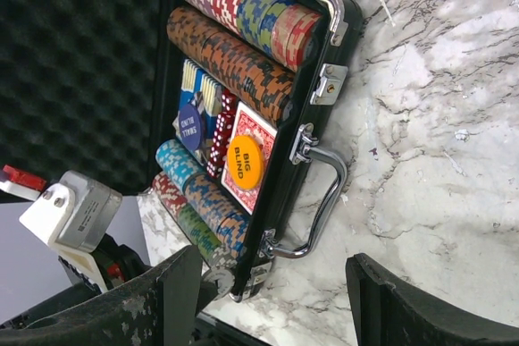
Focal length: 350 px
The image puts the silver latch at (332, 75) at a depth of 0.235 m.
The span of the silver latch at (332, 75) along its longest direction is 0.027 m.
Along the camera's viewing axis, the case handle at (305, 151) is 0.260 m out.
